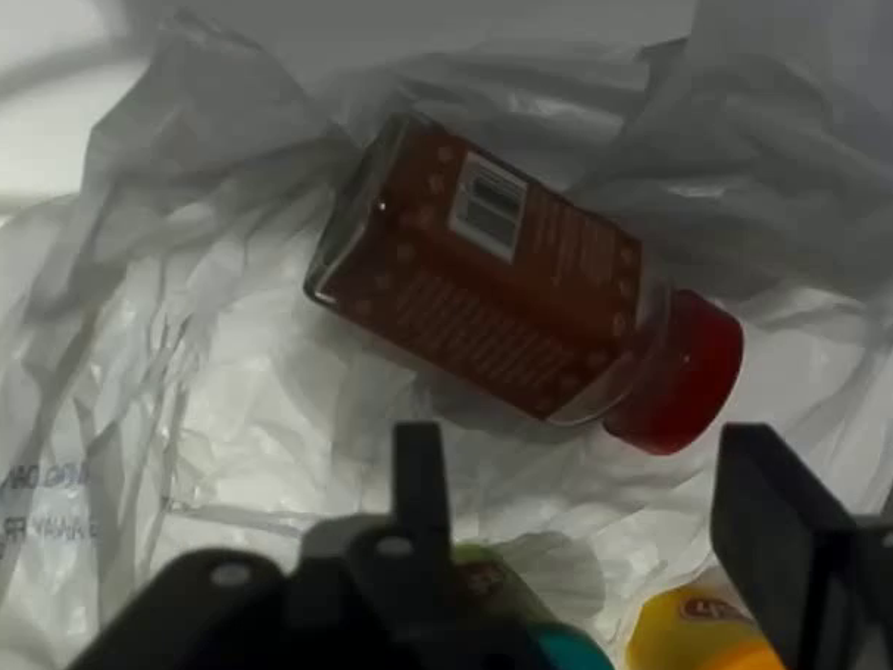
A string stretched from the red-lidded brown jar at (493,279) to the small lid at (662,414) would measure 2.8 in.
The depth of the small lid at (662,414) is 10.9 in.
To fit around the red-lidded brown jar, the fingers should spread 1.9 in.
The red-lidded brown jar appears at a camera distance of 9.2 in.
